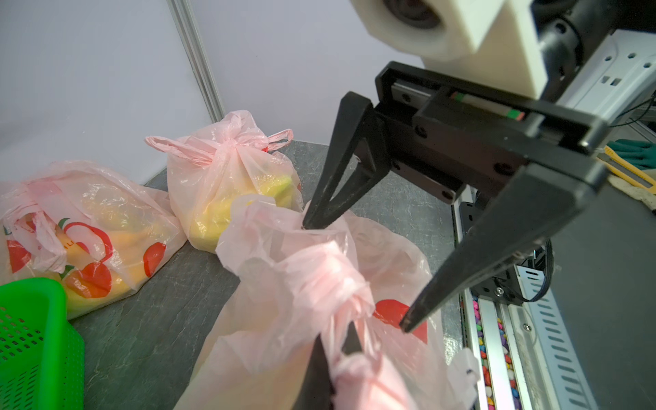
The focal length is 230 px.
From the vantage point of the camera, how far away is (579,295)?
35.3cm

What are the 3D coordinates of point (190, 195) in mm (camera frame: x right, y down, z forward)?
(-217, -10, 355)

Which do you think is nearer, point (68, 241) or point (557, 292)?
point (68, 241)

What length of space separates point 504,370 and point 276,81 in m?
0.74

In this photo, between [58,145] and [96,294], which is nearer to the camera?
[96,294]

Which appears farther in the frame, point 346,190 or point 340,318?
point 346,190

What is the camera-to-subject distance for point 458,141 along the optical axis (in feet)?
0.33

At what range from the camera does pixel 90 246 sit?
0.31m

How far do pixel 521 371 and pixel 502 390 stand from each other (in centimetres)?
3.8

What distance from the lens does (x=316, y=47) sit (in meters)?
0.58

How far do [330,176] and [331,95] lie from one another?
1.878 feet

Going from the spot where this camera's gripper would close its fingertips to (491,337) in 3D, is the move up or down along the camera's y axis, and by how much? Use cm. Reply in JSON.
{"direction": "down", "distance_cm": 12.4}

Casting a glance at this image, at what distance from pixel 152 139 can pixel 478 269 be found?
13.07 inches

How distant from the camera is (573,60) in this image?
0.10 metres

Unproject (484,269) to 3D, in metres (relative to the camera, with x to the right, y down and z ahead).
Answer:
(0.058, 0.024, 0.087)

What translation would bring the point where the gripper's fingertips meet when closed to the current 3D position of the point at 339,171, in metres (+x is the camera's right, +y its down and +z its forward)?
(0.005, -0.067, 0.032)

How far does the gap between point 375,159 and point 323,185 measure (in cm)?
4.0

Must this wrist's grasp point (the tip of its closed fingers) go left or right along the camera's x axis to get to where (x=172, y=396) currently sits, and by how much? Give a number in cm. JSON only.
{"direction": "left", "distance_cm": 19.1}

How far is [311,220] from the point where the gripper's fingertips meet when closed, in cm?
5.8

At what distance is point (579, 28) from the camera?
0.10 metres

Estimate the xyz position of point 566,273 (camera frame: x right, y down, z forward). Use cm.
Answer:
(38.8, 10.9, 37.7)

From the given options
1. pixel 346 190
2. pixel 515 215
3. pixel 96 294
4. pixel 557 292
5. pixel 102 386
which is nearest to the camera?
pixel 515 215

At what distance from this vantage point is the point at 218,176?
14.25 inches

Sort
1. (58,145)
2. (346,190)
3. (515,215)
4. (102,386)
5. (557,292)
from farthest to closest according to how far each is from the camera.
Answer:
(58,145) → (557,292) → (102,386) → (346,190) → (515,215)

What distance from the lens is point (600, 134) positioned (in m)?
0.08

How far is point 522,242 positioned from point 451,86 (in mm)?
71

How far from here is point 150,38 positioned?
1.830 feet
